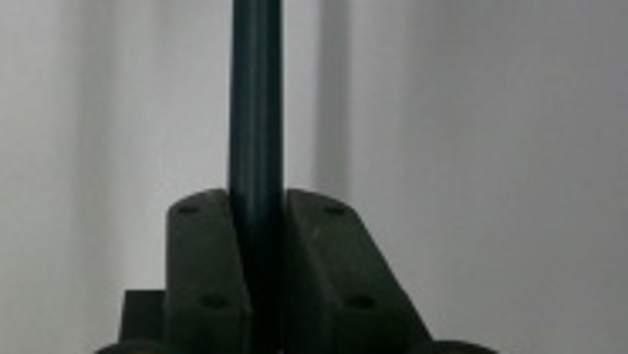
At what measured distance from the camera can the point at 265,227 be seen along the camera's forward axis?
0.300 ft

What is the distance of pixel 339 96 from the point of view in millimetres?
169

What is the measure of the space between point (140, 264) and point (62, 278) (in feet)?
0.059

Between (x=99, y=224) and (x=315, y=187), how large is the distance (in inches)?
1.94

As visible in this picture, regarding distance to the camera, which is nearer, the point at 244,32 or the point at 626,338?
the point at 244,32

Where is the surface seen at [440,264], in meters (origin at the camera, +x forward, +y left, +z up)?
(0.170, -0.027, -0.020)

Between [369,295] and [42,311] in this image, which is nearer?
[369,295]

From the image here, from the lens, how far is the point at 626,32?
17.8 centimetres

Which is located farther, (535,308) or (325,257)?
(535,308)

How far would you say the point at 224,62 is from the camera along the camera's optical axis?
16.5 centimetres

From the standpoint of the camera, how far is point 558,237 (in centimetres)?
17.4

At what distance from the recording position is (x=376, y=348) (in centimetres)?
7.4

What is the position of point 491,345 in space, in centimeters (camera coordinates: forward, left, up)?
(17.1, -3.9, -3.8)

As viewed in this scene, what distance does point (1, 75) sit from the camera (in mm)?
159

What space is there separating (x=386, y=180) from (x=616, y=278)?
5.5 centimetres

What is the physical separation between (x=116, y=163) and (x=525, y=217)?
9.2 cm

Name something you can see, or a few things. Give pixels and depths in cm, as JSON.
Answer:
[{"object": "dark pencil", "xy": [251, 1], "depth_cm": 9.5}]

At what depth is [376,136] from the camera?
16.9 centimetres
